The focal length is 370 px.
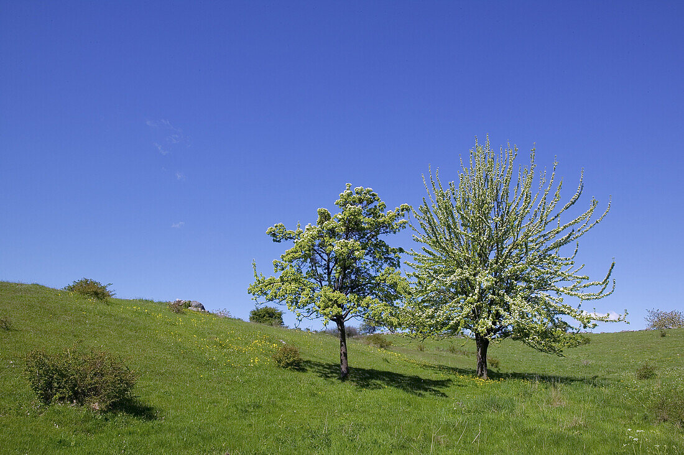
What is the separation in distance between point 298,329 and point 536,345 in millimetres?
35686

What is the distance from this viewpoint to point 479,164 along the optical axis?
3109 centimetres

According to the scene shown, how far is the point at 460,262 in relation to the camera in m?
29.8

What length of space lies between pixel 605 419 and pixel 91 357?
21868 mm

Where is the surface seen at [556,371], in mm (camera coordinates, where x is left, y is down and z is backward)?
(-21231, 14267, -37156)

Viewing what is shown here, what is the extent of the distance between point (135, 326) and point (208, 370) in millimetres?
9083

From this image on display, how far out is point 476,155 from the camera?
3153 centimetres

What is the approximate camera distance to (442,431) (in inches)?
592

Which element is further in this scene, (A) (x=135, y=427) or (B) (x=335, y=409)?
(B) (x=335, y=409)

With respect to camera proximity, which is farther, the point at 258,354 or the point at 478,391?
the point at 258,354

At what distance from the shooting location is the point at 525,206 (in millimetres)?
29203

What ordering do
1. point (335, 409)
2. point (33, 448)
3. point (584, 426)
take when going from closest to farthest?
point (33, 448) → point (584, 426) → point (335, 409)

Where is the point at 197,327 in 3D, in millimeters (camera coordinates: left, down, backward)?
(12822, 8907, -33250)

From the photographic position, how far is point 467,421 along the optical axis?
52.3 ft

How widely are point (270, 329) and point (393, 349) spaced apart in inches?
691

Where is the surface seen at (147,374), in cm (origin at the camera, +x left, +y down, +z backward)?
(1050, 795, -2027)

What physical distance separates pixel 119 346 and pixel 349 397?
1469 cm

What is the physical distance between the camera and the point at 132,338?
84.4 ft

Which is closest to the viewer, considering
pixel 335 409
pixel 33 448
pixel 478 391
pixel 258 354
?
pixel 33 448

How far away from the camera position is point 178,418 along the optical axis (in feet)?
51.8

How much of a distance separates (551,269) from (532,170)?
7898 mm

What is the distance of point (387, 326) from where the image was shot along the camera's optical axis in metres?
25.4
